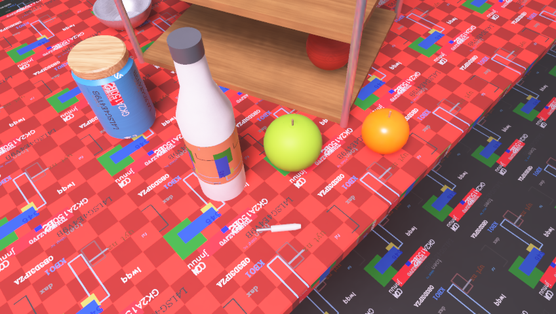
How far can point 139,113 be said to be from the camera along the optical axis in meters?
0.553

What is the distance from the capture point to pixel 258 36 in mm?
691

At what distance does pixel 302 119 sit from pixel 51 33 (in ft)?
1.775

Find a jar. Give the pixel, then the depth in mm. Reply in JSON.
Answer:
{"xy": [112, 86], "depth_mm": 496}

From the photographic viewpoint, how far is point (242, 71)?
640 millimetres

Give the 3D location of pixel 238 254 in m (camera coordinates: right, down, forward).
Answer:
(-0.047, 0.115, 0.470)

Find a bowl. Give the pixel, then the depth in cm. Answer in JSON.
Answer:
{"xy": [112, 12], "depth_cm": 75.2}

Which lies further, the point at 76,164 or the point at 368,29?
the point at 368,29

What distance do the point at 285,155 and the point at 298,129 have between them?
0.036 metres

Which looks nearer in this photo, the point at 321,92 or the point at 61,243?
the point at 61,243

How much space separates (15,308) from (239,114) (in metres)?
0.365

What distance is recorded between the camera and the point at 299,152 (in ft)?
1.593

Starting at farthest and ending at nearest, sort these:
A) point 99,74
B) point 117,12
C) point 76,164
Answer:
1. point 117,12
2. point 76,164
3. point 99,74

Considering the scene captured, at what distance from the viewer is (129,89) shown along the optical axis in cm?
51.7

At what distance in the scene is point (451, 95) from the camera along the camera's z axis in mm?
607

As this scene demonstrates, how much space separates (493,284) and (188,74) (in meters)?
1.166

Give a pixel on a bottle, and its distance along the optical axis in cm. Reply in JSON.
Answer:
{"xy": [206, 119], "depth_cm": 39.4}

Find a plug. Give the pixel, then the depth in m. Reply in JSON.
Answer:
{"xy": [280, 227], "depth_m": 0.479}

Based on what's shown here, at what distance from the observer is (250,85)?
0.621 m

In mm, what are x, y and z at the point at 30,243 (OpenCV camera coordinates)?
(-303, 106, 488)

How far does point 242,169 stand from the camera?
1.628ft
